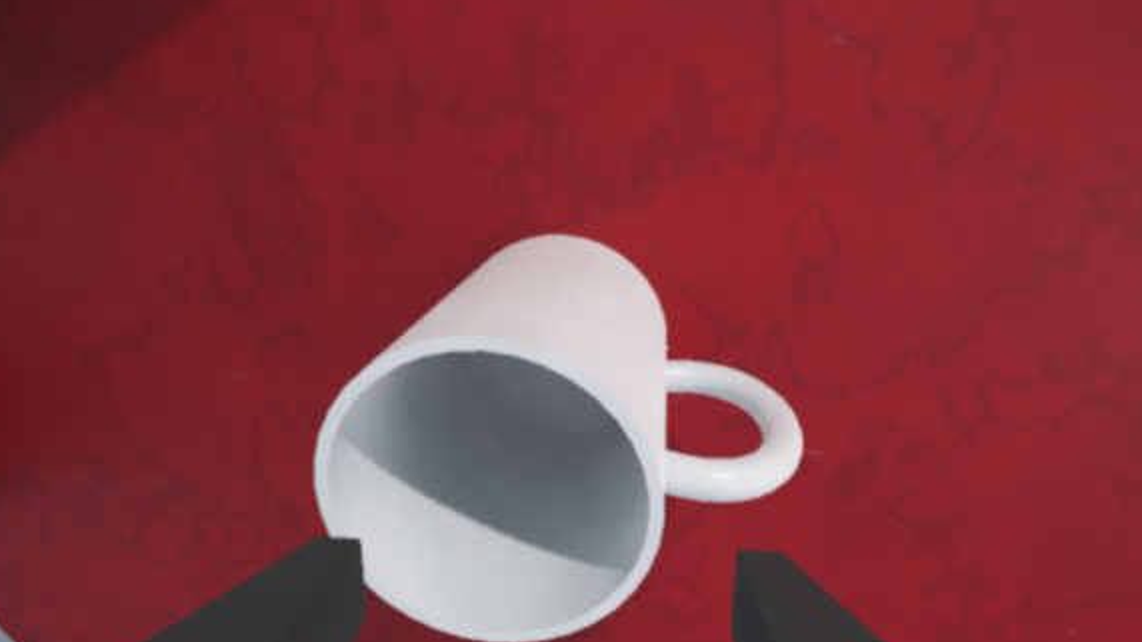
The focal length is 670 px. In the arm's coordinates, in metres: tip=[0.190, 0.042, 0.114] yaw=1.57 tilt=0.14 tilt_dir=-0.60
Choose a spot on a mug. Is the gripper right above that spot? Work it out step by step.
Mug: pixel (527, 455)
Where the gripper would land: (604, 360)
Gap right in the picture: about -0.025 m
Gap up in the picture: about -0.029 m
Picture right, in the arm's axes = (cos(yaw), sin(yaw)) = (cos(1.57), sin(1.57)) = (0.001, 1.000)
Picture up, in the arm's axes = (-sin(yaw), cos(yaw)) = (-1.000, 0.001)
Move = gap right * picture right + gap up * picture up = -0.025 * (0.001, 1.000) + (-0.029) * (-1.000, 0.001) = (0.029, -0.025) m
New position = tip + move = (0.190, 0.042) + (0.029, -0.025) = (0.219, 0.017) m
Length of the move = sqrt(0.029^2 + (-0.025)^2) = 0.038 m
Lined up (within 0.02 m)? 0.038 >= 0.02, so no
